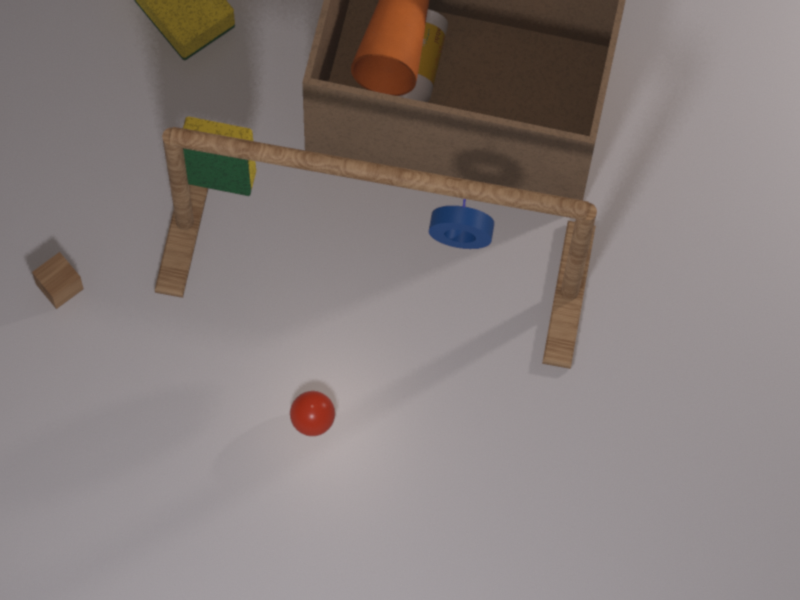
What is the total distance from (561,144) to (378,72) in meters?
0.24

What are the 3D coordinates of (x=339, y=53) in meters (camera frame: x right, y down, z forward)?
(-0.065, -0.266, 2.847)

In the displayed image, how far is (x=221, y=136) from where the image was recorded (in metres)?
2.55

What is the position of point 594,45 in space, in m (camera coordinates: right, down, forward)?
(0.211, -0.276, 2.856)

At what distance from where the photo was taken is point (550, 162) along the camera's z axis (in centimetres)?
269.6

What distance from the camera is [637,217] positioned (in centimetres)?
278.8

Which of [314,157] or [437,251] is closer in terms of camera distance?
[314,157]

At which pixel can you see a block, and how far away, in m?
(57,280), 2.713 m

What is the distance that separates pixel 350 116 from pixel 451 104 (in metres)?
0.17

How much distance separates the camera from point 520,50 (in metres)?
2.85

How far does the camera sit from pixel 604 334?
274.1 cm

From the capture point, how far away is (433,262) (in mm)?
2766

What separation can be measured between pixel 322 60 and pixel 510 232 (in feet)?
0.88

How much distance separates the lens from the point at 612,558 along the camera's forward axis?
265.5cm

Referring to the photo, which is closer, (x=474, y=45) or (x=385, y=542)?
(x=385, y=542)

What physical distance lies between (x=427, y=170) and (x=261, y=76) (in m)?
0.21

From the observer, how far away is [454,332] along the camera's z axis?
8.984 ft
